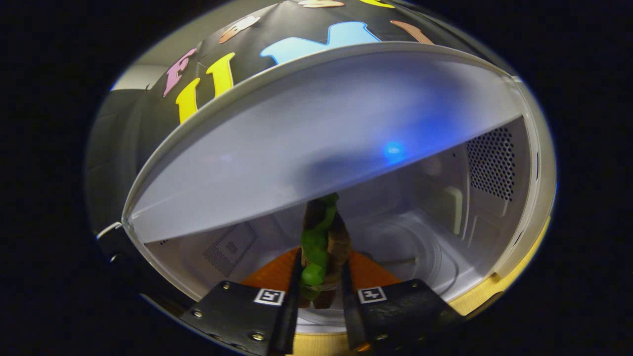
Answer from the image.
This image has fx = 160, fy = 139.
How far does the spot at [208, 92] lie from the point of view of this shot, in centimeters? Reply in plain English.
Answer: The range from the camera to the spot at [208, 92] is 33.6 centimeters.
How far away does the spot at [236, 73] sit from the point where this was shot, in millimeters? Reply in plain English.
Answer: The distance between the lens and the spot at [236, 73] is 315 millimeters.
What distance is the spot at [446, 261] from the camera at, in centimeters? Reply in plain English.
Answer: The estimated depth of the spot at [446, 261] from the camera is 12.4 centimeters.
